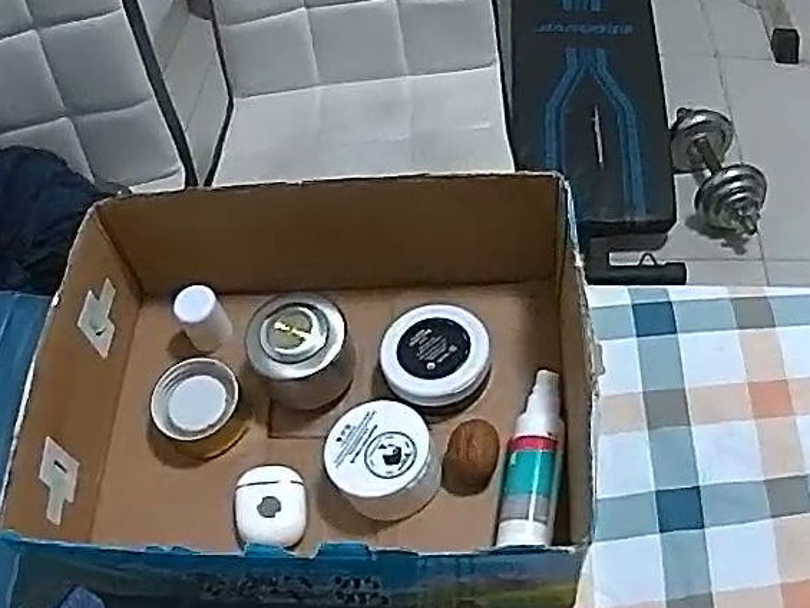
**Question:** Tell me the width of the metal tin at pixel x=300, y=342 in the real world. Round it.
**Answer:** 0.07 m

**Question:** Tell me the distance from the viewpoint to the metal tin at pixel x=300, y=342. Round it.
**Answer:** 0.56 m

